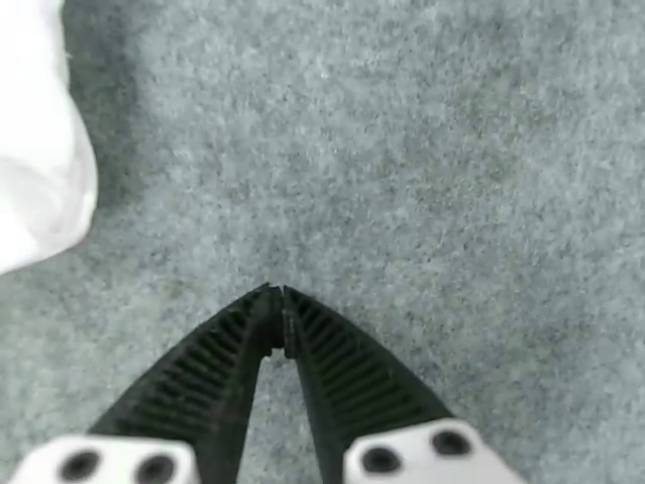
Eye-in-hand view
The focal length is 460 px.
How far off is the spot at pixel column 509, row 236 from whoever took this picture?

142mm.

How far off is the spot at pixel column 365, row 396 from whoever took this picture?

91mm.

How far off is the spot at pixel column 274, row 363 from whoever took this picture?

132mm.

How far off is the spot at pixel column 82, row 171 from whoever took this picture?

108mm.

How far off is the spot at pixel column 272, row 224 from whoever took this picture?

126mm.

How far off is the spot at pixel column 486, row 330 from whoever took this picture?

145mm.

